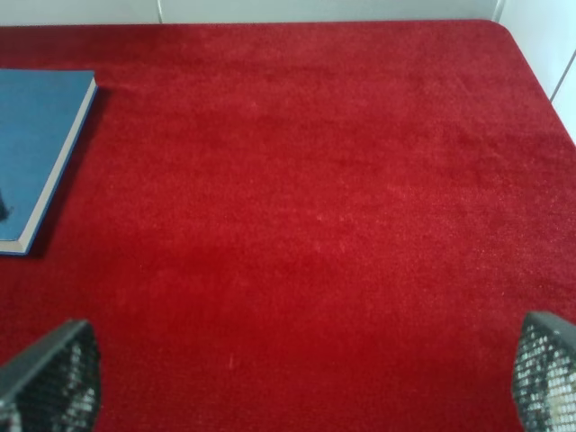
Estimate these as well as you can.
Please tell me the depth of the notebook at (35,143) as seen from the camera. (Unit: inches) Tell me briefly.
Somewhere near 18.6 inches.
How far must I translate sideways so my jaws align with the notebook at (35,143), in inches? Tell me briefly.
Should be 8.6 inches to the left.
